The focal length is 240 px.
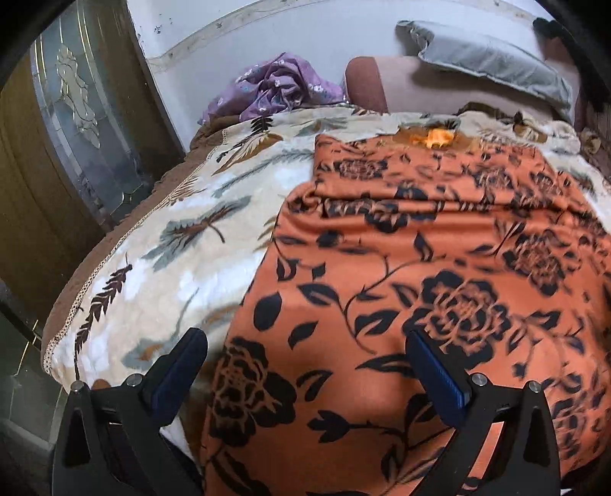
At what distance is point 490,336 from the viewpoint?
104 mm

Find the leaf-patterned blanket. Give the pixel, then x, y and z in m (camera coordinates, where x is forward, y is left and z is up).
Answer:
[172, 259], at (0.238, 0.152, 0.003)

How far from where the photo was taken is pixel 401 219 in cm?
17.4

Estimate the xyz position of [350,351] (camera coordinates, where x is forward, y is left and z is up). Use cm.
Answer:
(12.7, -2.7, -5.2)

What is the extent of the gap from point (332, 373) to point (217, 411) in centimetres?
7.3

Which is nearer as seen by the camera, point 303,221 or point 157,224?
point 303,221

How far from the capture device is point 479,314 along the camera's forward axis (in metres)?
0.116

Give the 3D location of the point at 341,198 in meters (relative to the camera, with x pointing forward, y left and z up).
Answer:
(0.224, -0.037, 0.063)

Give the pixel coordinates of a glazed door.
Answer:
(76, 114)

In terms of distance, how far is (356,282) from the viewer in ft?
0.523

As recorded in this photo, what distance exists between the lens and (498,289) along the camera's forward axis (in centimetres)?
12.0

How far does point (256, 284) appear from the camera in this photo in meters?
0.175

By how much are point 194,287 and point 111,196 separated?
0.820 m

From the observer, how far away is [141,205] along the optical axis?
0.452 metres

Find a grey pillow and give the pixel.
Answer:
(485, 61)

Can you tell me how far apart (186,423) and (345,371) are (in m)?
0.110

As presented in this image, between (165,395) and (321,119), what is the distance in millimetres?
577

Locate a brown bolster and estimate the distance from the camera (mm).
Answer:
(401,87), 468 mm

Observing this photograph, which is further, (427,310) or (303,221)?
(303,221)

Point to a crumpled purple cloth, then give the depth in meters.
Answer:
[275,87], 0.522 meters

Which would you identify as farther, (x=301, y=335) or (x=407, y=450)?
(x=301, y=335)

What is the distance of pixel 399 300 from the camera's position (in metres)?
0.143
